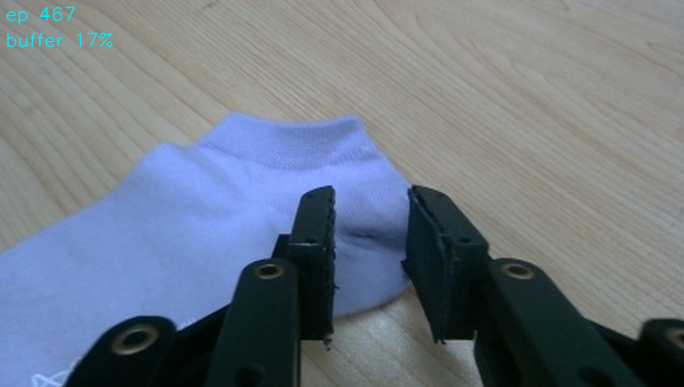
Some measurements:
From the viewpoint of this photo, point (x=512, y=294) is 0.063 m away.
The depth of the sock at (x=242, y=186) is 0.128 m.
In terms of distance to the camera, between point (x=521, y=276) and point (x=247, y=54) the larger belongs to point (x=247, y=54).
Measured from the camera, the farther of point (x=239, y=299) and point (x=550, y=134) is point (x=550, y=134).
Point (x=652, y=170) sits 0.124 m from the camera.
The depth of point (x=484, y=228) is 0.117 m.
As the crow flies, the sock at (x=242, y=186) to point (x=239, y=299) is 0.071 m.
